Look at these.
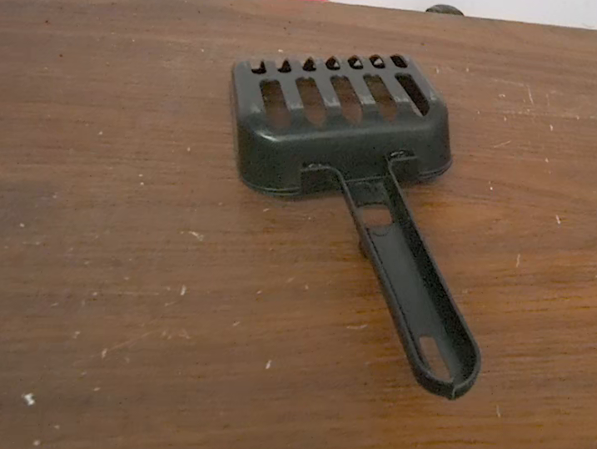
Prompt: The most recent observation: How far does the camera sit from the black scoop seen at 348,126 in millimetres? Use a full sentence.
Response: The distance between the camera and the black scoop seen at 348,126 comes out to 253 mm.

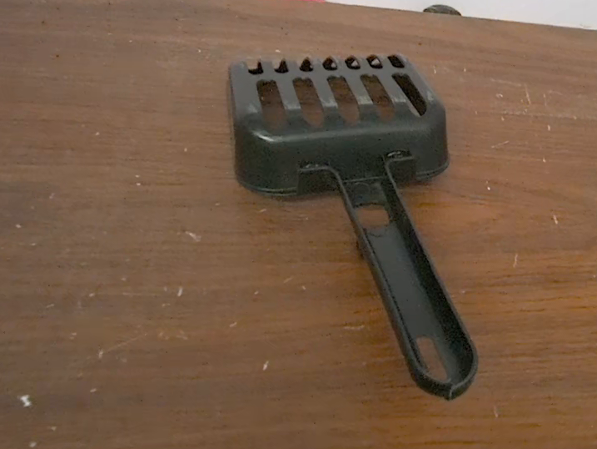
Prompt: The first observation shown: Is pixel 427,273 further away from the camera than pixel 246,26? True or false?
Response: false

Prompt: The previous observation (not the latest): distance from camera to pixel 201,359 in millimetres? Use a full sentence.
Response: From the lens, pixel 201,359 is about 217 mm away.

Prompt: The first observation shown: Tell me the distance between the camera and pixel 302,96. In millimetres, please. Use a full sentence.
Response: Seen from the camera, pixel 302,96 lies at a depth of 274 mm.

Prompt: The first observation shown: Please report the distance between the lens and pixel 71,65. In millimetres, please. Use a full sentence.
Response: Pixel 71,65 lies at roughly 353 mm from the camera.

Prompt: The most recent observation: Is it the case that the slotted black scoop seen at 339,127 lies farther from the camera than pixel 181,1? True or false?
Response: false

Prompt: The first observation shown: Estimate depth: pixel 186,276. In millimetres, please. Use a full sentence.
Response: Pixel 186,276 has a depth from the camera of 243 mm.

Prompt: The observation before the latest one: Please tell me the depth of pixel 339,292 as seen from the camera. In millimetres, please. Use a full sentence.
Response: The estimated depth of pixel 339,292 from the camera is 234 mm.

